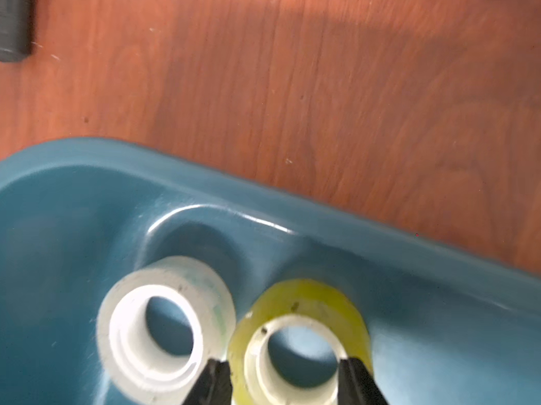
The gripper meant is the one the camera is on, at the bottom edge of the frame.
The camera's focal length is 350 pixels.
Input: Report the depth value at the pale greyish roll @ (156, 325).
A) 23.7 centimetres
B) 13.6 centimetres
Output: B) 13.6 centimetres
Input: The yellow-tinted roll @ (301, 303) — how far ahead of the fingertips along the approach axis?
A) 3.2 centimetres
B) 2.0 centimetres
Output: B) 2.0 centimetres
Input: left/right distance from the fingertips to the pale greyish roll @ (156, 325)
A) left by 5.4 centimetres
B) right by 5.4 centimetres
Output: A) left by 5.4 centimetres
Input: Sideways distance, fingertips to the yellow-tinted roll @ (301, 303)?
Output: right by 0.2 centimetres
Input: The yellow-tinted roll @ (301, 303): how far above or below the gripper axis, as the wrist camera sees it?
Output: up by 0.9 centimetres
